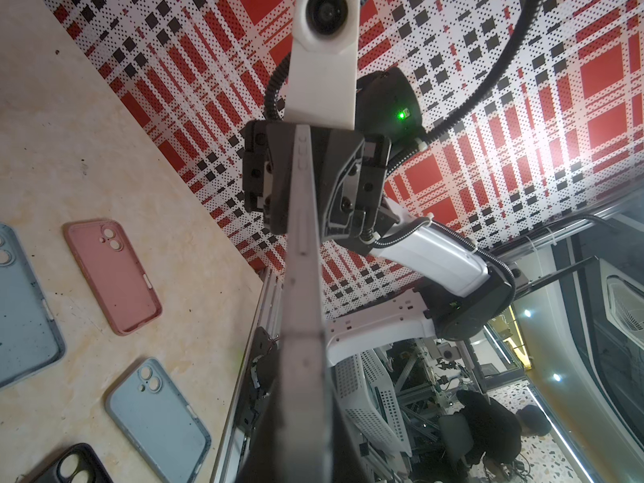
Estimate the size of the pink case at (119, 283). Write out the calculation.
Actual size ≈ 15.1 cm
Endpoints: (87, 222), (142, 326)
Size in pixels = √((142 - 87)² + (326 - 222)²) = 118 px
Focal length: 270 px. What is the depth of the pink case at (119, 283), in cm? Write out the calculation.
Depth = focal length · actual size / size in pixels = 270 · 15.1 / 118 = 34.6 cm
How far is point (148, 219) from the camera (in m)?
0.470
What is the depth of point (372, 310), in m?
0.469
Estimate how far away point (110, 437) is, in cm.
29.0
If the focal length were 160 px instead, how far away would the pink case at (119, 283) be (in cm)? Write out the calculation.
Depth = focal length · actual size / size in pixels = 160 · 15.1 / 118 = 20.5 cm
